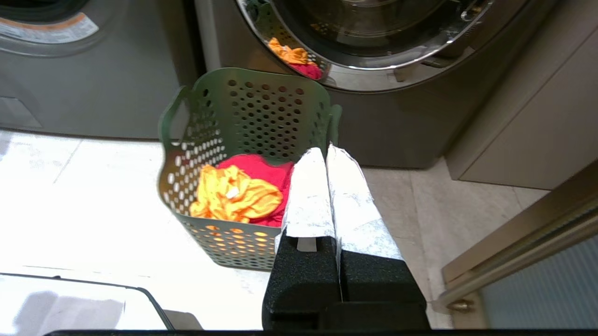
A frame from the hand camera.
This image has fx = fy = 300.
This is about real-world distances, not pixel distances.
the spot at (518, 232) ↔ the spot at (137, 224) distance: 0.84 m
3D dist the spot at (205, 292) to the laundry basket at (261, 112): 0.45 m
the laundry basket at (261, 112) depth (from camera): 0.77 m
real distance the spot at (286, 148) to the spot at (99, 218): 0.52 m
